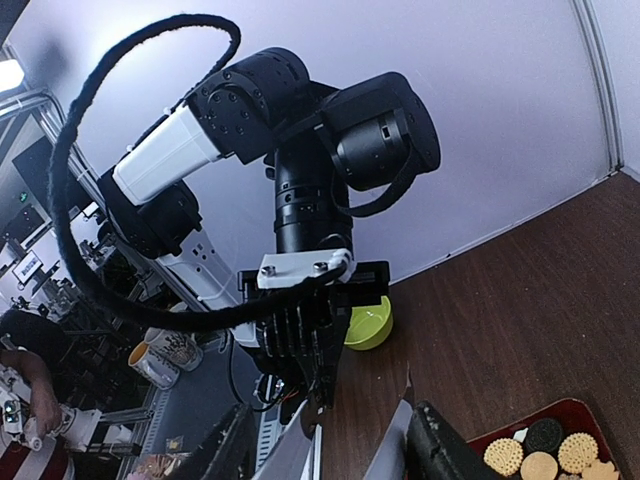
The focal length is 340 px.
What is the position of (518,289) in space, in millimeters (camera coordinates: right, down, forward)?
(311, 84, 481)

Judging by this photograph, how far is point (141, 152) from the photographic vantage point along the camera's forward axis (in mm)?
290

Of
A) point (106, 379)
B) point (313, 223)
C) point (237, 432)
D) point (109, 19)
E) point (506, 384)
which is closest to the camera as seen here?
point (237, 432)

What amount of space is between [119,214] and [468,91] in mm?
563

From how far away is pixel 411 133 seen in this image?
18.9 cm

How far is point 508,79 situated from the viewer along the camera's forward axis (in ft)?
1.621

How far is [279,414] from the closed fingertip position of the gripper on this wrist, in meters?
0.524

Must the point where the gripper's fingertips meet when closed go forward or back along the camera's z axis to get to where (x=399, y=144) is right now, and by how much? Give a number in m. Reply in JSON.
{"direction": "forward", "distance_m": 0.101}

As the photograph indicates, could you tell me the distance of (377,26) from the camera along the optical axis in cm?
46.4

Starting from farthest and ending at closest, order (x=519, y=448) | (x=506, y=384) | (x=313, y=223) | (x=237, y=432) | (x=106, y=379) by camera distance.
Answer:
1. (x=106, y=379)
2. (x=506, y=384)
3. (x=519, y=448)
4. (x=313, y=223)
5. (x=237, y=432)

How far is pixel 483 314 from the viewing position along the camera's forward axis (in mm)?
487

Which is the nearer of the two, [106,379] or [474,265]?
[474,265]

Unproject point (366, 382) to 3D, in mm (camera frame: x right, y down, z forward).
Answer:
(67, 234, 511)

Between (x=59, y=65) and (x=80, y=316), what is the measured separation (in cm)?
275.3

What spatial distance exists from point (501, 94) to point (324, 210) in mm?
481

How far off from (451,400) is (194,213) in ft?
1.408

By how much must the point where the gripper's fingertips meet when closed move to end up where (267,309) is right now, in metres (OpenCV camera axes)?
(-0.026, -0.023, 0.050)

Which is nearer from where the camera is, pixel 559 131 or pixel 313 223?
pixel 313 223

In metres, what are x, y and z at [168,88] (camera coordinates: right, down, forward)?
(-0.278, -0.264, 0.519)

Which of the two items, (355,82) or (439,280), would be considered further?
(439,280)

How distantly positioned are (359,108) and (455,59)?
0.412 m

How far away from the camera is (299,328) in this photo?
0.212 meters

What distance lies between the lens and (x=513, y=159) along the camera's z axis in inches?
22.65

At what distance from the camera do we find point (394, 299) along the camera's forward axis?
0.624 m

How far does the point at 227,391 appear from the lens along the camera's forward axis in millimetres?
653

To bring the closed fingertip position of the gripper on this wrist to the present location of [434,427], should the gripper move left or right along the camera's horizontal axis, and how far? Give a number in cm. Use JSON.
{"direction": "right", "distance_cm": 2.6}

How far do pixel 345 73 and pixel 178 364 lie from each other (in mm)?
755
